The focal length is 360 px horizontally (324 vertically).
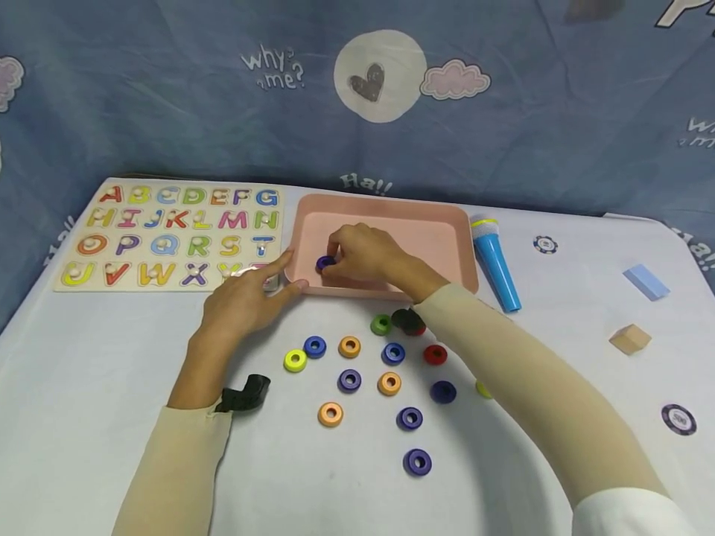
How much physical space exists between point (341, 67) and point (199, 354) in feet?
1.399

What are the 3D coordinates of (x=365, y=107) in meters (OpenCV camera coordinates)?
(0.012, -0.256, 0.516)

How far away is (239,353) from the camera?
44.5 cm

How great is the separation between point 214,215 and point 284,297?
0.224 m

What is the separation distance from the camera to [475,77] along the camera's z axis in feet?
1.601

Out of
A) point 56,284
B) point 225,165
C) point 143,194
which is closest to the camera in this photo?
point 56,284

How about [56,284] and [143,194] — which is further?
[143,194]

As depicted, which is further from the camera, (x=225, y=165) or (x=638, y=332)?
(x=225, y=165)

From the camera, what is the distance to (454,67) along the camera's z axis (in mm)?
479

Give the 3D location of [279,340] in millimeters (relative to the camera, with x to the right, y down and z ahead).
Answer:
(-102, 107, 474)

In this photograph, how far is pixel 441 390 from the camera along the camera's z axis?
0.442 meters

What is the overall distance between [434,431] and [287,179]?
0.526 metres

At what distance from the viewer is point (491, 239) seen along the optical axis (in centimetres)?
56.0

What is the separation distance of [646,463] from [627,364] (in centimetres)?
27.7

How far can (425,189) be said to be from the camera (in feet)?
2.162

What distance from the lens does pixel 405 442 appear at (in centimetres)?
41.9

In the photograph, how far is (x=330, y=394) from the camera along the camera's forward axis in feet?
1.446

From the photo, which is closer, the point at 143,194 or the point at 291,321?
the point at 291,321

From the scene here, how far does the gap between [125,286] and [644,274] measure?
2.527ft

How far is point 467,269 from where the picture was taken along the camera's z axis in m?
0.536

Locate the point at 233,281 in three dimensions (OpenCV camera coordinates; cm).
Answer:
(-14.7, 1.8, 42.4)

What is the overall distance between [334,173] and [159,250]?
325mm

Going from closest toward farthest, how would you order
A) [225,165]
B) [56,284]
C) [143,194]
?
1. [56,284]
2. [143,194]
3. [225,165]
